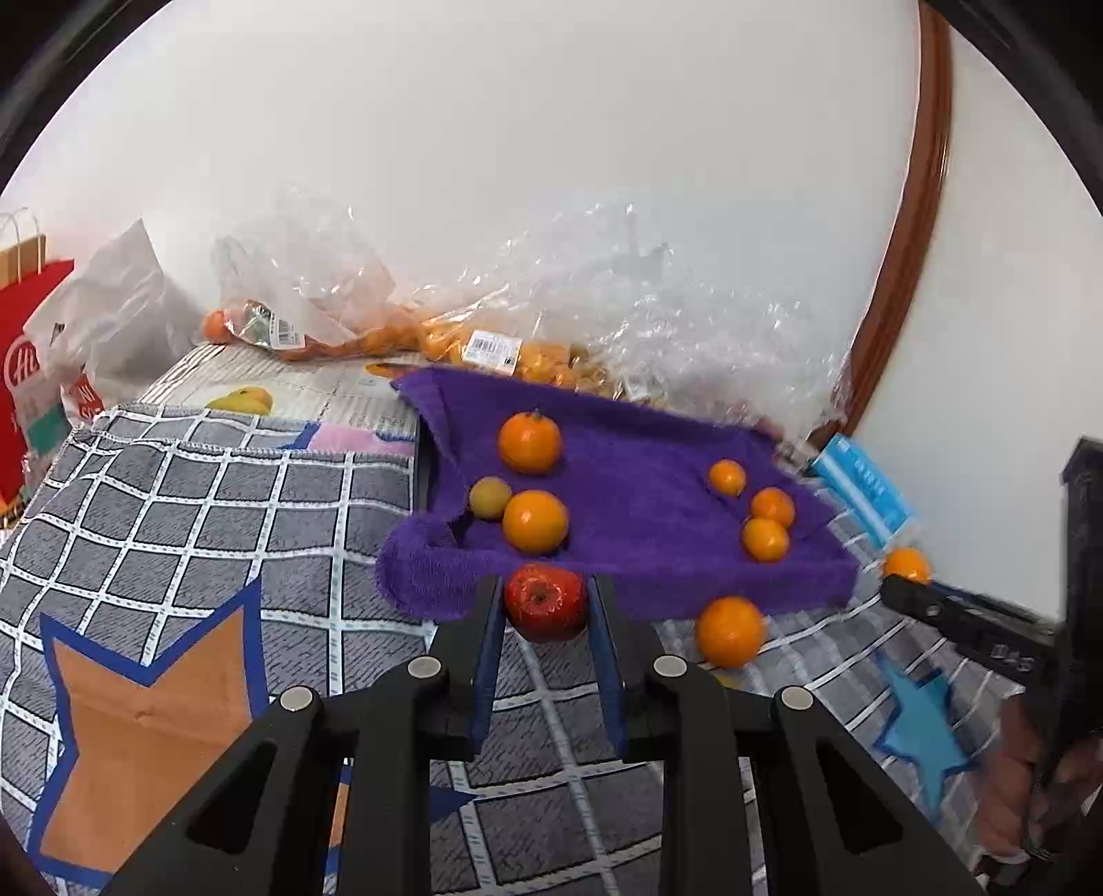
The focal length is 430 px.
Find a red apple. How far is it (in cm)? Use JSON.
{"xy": [545, 598], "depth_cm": 10.8}
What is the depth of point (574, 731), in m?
0.150
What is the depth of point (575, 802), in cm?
12.2
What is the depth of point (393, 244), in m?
0.411
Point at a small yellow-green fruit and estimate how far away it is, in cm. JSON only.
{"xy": [488, 499], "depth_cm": 23.0}
